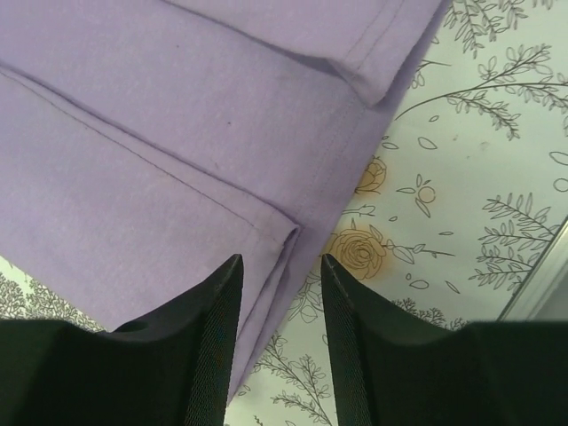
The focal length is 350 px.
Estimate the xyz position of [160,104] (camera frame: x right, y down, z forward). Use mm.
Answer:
(-65, -59, 182)

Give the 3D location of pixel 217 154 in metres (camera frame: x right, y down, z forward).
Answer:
(-0.034, -0.032, 0.179)

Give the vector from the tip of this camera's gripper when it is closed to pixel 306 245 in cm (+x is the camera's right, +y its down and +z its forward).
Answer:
(1.3, -0.5, 2.7)

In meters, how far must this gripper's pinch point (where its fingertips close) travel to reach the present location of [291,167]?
0.049

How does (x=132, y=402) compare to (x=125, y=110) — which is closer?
(x=132, y=402)

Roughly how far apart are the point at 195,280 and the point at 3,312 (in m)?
0.152

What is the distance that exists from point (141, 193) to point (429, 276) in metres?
0.157

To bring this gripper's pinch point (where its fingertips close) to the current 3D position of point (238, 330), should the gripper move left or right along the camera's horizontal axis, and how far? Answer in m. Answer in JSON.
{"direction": "left", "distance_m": 0.024}

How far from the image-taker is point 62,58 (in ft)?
0.622

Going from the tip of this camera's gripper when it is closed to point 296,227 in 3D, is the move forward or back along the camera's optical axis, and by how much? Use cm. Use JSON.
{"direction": "forward", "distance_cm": 2.6}

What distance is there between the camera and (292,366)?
0.634 ft

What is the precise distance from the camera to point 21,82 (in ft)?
0.642

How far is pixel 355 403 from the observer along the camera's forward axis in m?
0.078

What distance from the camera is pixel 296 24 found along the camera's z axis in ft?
0.476

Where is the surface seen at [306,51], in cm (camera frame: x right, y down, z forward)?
(0.9, -6.8, 14.2)

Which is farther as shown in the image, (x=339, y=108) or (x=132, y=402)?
(x=339, y=108)

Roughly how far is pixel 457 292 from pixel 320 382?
0.088 m

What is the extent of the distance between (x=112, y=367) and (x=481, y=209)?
161mm

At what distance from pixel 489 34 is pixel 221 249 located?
159 millimetres

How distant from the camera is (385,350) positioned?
0.054 metres

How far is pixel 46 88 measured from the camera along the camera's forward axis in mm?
195

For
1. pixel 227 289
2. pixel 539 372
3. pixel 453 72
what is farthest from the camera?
pixel 453 72

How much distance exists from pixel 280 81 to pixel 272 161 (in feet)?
0.126

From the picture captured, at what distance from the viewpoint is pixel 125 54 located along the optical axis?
0.594 feet

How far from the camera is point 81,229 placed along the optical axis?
20.6 centimetres

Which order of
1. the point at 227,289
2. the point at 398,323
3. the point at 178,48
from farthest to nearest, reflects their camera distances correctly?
the point at 178,48 → the point at 227,289 → the point at 398,323

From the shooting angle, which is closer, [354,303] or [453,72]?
[354,303]
